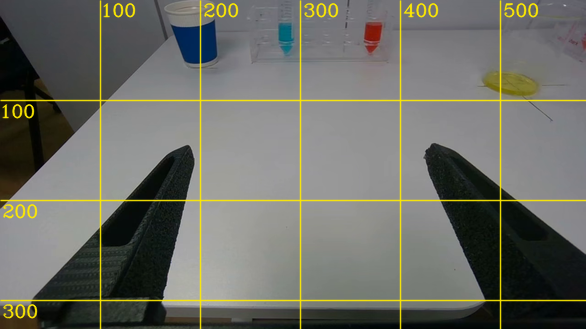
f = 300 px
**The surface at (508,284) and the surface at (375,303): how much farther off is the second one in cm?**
13.3

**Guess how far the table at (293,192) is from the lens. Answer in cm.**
28.8

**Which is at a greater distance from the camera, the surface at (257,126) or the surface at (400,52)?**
surface at (400,52)

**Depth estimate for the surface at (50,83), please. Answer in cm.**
86.9

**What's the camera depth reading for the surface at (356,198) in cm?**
28.0

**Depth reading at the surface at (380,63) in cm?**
51.0

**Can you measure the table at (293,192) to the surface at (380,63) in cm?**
33.7

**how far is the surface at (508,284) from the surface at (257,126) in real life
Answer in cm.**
32.2

